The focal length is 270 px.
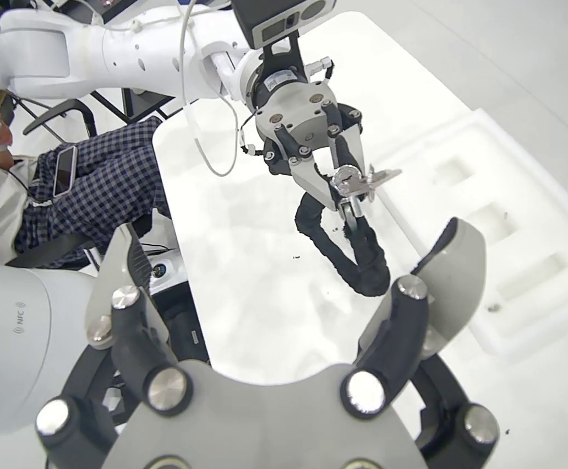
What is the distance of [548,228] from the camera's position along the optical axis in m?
0.345

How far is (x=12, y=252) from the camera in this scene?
2.188 ft

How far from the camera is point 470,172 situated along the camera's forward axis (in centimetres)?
39.4

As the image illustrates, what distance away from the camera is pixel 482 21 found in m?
1.053

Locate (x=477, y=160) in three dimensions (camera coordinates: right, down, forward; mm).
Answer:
(301, -114, 392)

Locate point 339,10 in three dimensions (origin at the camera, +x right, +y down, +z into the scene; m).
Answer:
(0.309, -1.230, 1.296)

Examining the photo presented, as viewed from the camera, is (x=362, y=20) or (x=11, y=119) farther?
(x=11, y=119)

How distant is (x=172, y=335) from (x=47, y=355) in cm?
52.1

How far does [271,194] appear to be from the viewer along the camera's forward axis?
513mm

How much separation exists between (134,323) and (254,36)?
17.9 cm

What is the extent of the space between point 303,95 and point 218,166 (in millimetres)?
375

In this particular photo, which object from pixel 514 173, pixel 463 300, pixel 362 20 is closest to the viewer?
pixel 463 300

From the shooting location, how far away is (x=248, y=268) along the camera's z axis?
1.598 ft

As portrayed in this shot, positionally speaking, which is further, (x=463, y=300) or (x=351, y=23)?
(x=351, y=23)

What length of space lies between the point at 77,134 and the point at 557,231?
7.629 ft

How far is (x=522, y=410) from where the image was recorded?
0.333 metres

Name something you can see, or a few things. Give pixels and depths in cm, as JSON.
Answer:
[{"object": "lock", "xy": [347, 183], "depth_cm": 18.4}, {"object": "white foam tray", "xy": [539, 238], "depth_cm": 34.7}]

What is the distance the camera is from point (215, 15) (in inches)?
10.50
